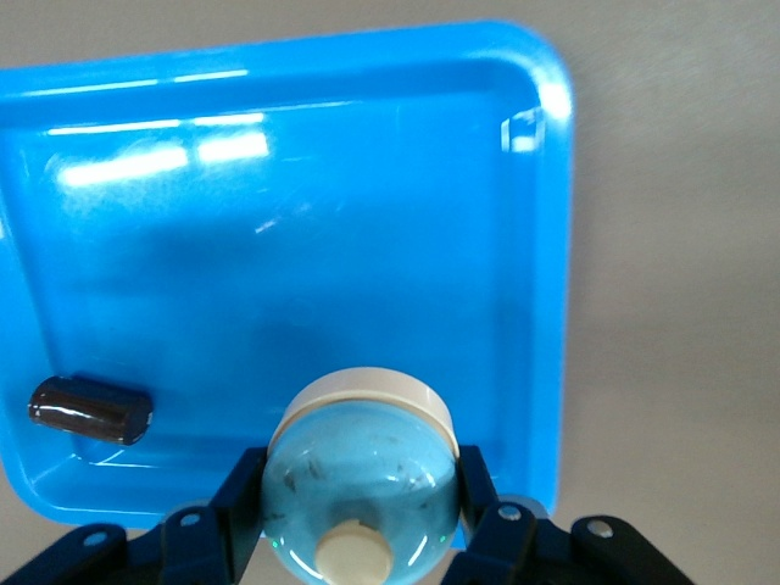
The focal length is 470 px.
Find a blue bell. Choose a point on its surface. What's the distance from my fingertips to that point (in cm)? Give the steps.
Where the fingertips would meet: pixel (361, 466), depth ≈ 16.4 cm
Blue bell: pixel (362, 477), depth ≈ 12.0 cm
Forward = object depth - fingertip depth = 12.0 - 16.4 = -4.4 cm
Right of the fingertips ≈ 0.3 cm
Down from the fingertips ≈ -1.3 cm
Total distance = √(forward² + right² + down²) = √((-4.4)² + 0.3² + (-1.3)²) = 4.6 cm
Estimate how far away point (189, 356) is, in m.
0.284
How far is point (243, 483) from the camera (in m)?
0.131
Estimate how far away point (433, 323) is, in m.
0.255
